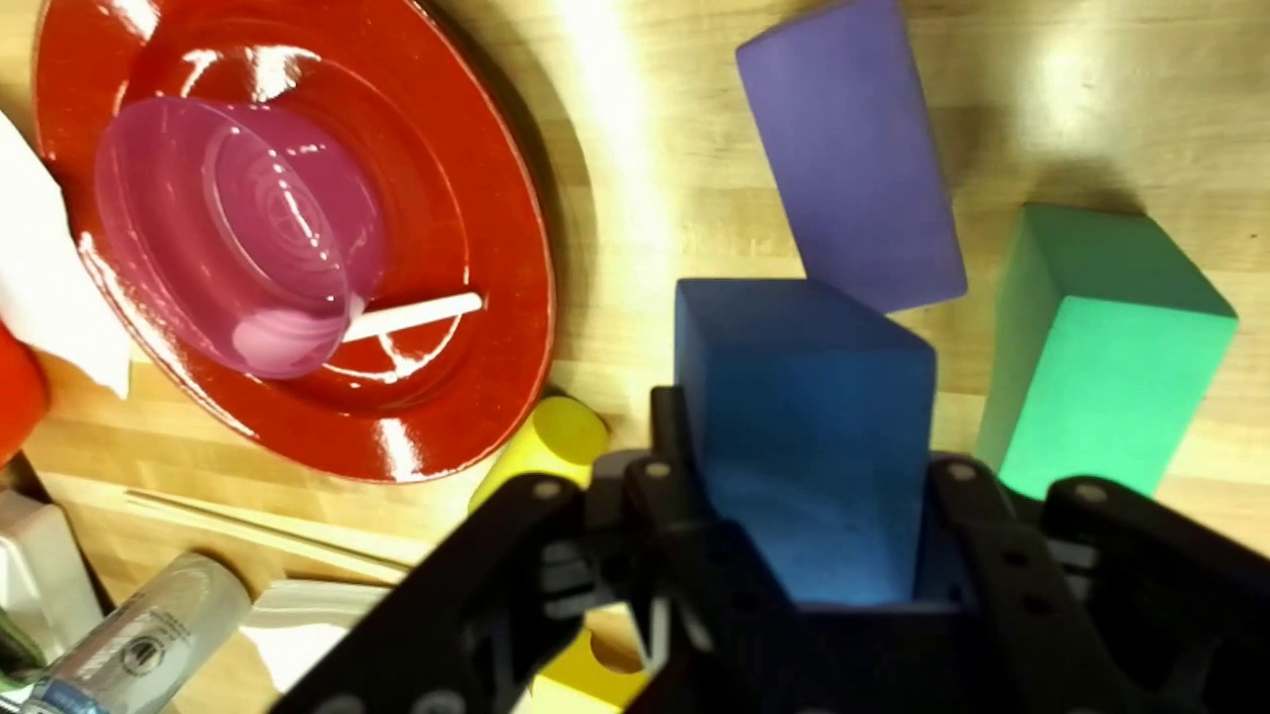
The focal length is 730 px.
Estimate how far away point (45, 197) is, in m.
0.36
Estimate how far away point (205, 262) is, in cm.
34.1
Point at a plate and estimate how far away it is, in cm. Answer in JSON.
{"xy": [508, 248], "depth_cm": 28.5}
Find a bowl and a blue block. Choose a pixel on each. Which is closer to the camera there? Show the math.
Bowl: at (237, 222), depth ≈ 33.4 cm
Blue block: at (815, 465), depth ≈ 12.2 cm
Depths: 12.2 < 33.4
Answer: blue block
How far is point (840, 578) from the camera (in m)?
0.13
